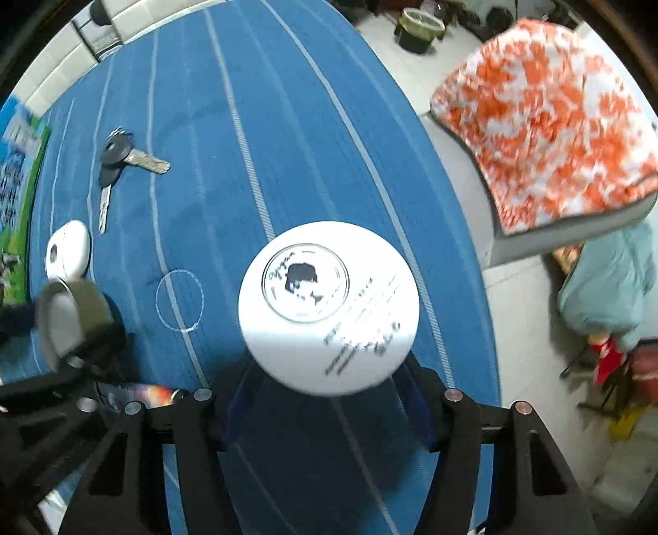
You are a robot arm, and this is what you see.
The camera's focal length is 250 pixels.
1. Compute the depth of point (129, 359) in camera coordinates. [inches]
4.9 inches.
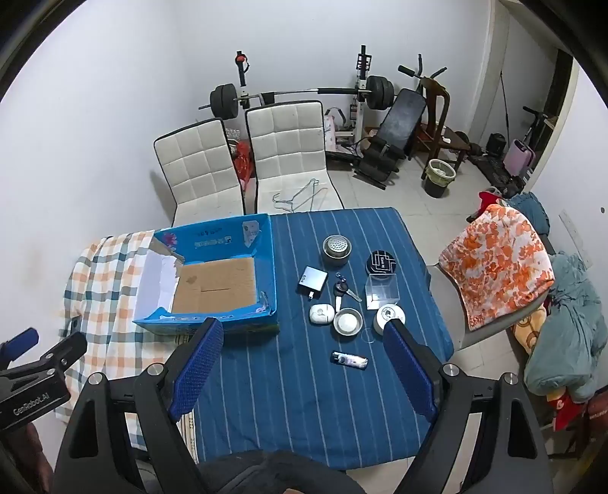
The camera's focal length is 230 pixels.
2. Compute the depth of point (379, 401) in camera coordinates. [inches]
16.2 inches.
